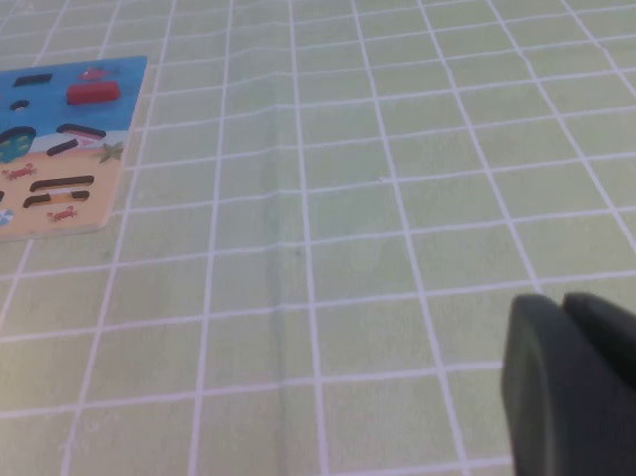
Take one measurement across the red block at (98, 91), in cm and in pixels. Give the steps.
Real size ≈ 3.4 cm
Opposite edges: (66, 95), (119, 90)
Size in pixels = sqrt((119 - 66)^2 + (95 - 90)^2) = 53 px
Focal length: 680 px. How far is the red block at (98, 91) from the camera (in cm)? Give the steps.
Depth = focal length * real size / size in pixels = 680 * 3.4 / 53 = 43.6 cm
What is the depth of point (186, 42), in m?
0.500
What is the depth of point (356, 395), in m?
0.258
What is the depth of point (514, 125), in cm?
37.3
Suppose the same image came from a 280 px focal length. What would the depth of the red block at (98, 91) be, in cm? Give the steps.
Depth = focal length * real size / size in pixels = 280 * 3.4 / 53 = 18.0 cm
